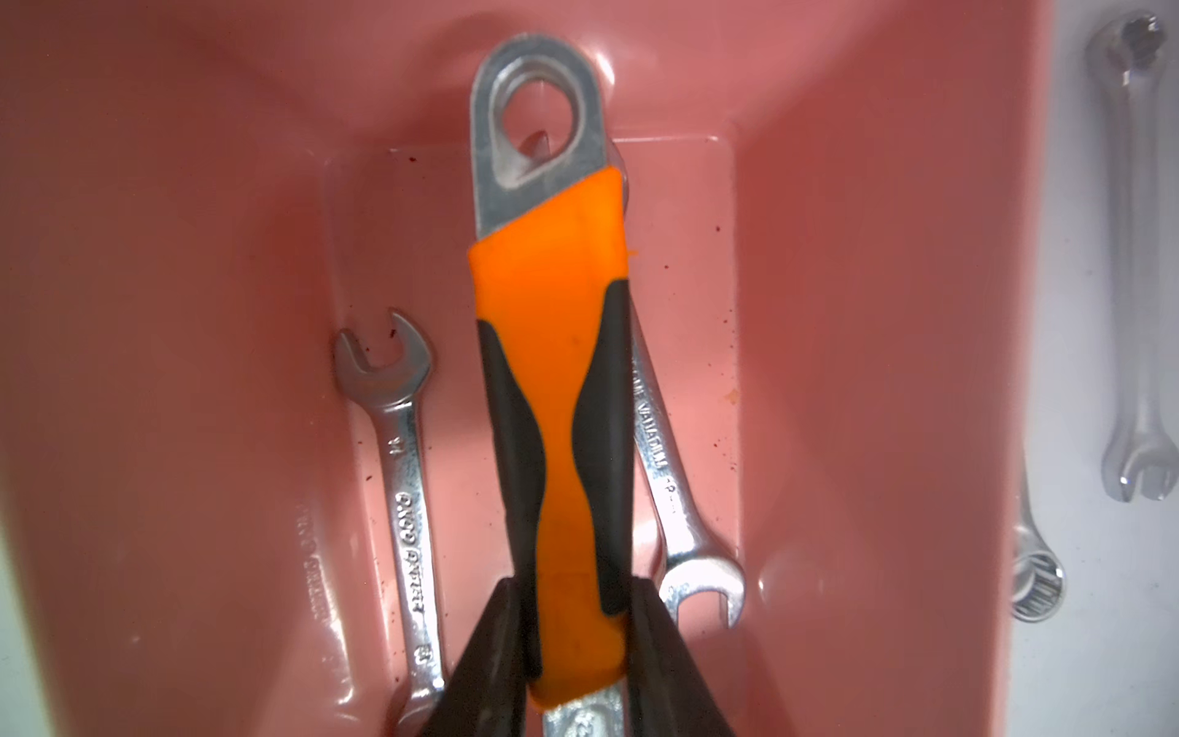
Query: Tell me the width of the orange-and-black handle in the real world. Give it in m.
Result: About 0.030 metres across.
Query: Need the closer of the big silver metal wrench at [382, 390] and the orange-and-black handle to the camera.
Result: The closer one is the orange-and-black handle.
